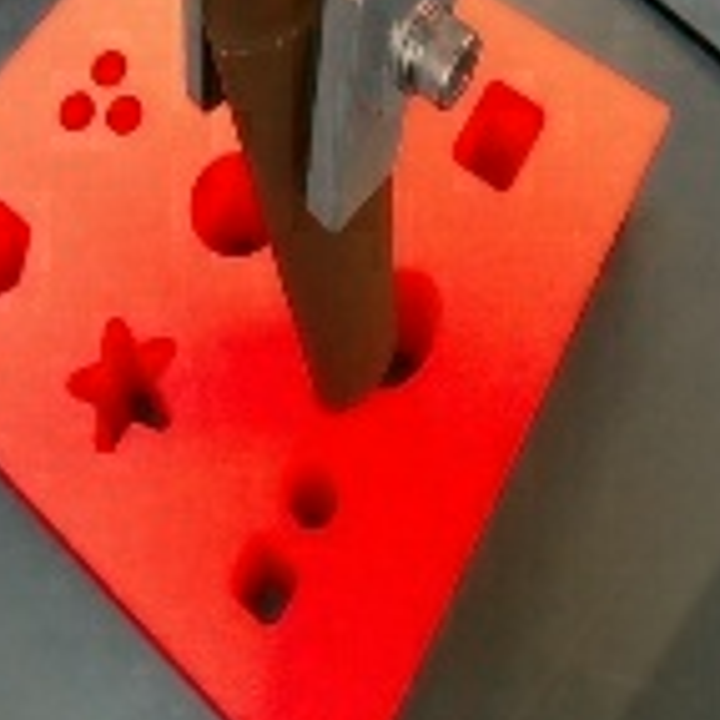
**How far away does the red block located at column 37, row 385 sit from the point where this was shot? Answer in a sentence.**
It's about 259 mm away.

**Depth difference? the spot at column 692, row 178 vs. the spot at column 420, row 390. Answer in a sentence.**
Depth difference is 95 mm.

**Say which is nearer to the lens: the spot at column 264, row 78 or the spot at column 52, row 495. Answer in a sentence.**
The spot at column 264, row 78 is closest.

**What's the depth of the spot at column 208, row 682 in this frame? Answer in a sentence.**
The camera is 234 mm from the spot at column 208, row 682.

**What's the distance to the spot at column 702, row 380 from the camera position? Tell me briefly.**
Roughly 333 mm.

